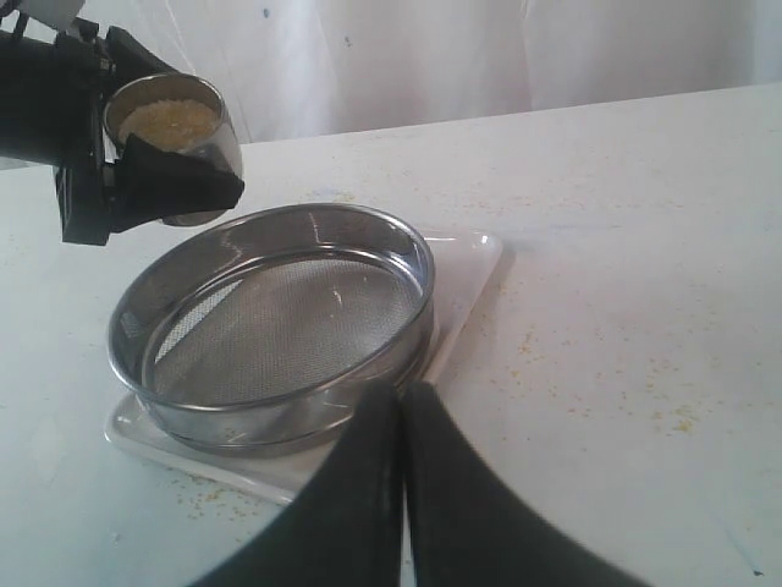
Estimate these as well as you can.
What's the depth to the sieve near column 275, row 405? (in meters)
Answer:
0.300 m
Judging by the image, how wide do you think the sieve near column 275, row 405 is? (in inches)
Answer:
7.8 in
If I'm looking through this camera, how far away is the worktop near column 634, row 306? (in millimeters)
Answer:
386 mm
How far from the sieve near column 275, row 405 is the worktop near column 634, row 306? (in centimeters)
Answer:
23.4 cm
